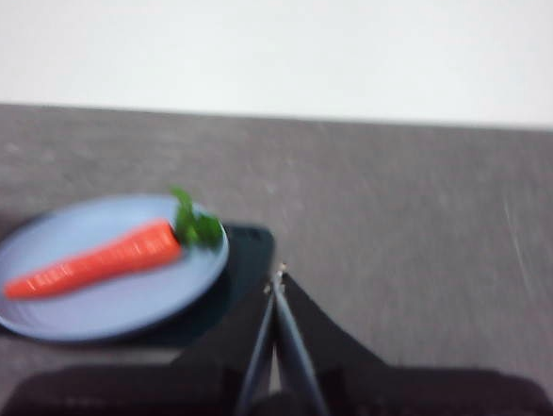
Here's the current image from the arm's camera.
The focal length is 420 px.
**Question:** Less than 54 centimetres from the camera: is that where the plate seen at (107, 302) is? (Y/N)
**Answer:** Y.

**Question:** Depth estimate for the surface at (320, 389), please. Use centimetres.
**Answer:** 7.1

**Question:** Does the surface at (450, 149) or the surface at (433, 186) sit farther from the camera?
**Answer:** surface at (450, 149)

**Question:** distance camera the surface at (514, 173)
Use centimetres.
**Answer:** 58.9

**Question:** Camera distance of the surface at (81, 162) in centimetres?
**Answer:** 60.6

